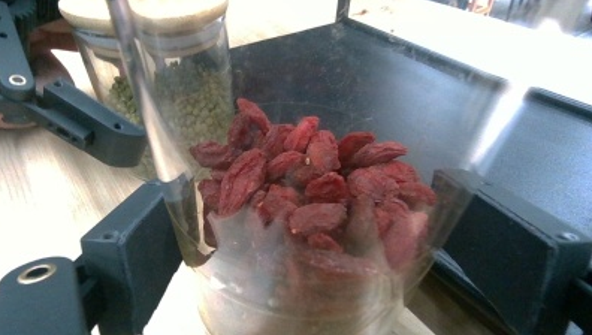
From where the picture was taken, the spot at pixel (27, 87) is about 11.9 cm away.
In the real scene, the spot at pixel (57, 150) and the spot at pixel (532, 105) are separated by 32.2 cm, point to point.
The spot at pixel (26, 231) is more remote from the camera than the spot at pixel (275, 302) by 8.1 cm.
The spot at pixel (109, 269) has a depth from the camera of 6.1 cm.
The spot at pixel (57, 150) sits 19.4 cm from the camera.
Between the spot at pixel (532, 105) and the spot at pixel (293, 307), the object deeper in the scene is the spot at pixel (532, 105).
Straight-line distance, the spot at pixel (27, 87) to the spot at pixel (275, 302): 12.4 cm.
The segment joining the spot at pixel (26, 231) and the spot at pixel (109, 269) has a length of 12.8 cm.
